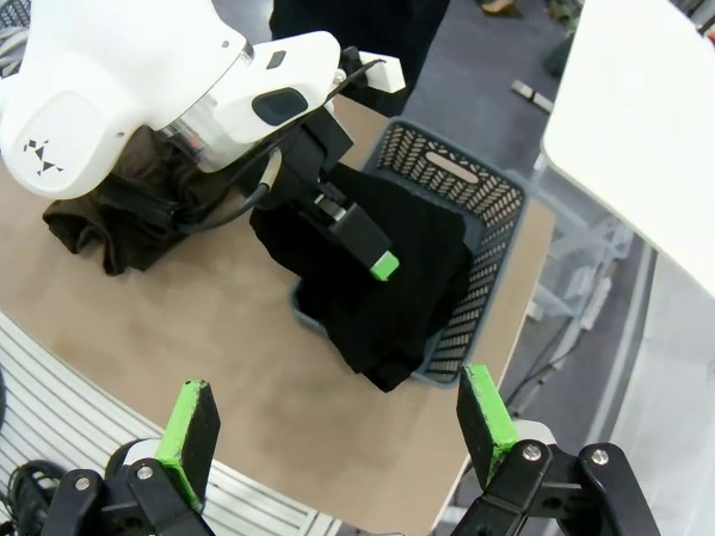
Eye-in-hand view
The scene depth at the spot at pixel 524,363 is 159.6cm.
Between the spot at pixel 318,160 and the spot at pixel 695,454, the object deeper in the scene is the spot at pixel 695,454.
The distance from the camera to the spot at pixel 189,326 is 57.0cm.
The distance from the camera to the spot at pixel 25,322 is 52.6cm.
The distance separating the spot at pixel 318,160 and the spot at pixel 25,322 is roughly 55.7cm.
By my estimate, the spot at pixel 60,459 is 60.0cm from the camera.
In camera coordinates, the spot at pixel 34,105 has a depth of 18.2cm.
The real-world distance between the spot at pixel 189,326 and the spot at pixel 695,454 is approximately 149.7cm.
